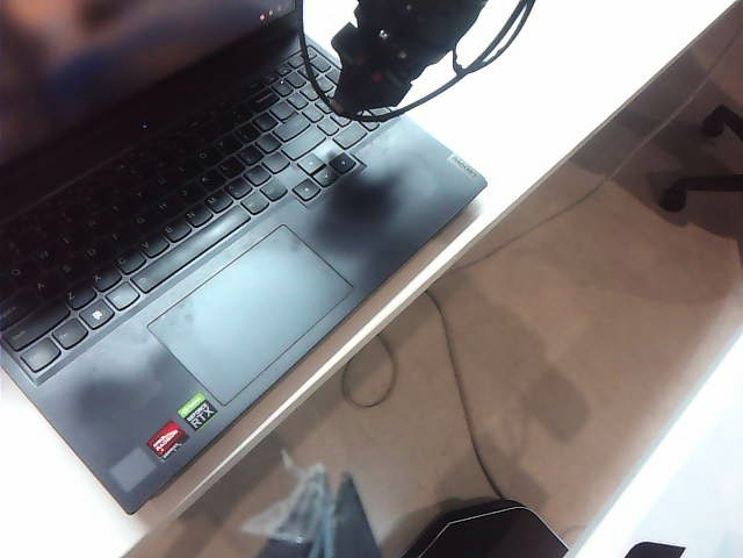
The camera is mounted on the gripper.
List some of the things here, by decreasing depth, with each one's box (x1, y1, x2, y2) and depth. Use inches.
black office chair: [659, 105, 743, 213], 61.7 in
gray laptop: [0, 0, 485, 513], 15.3 in

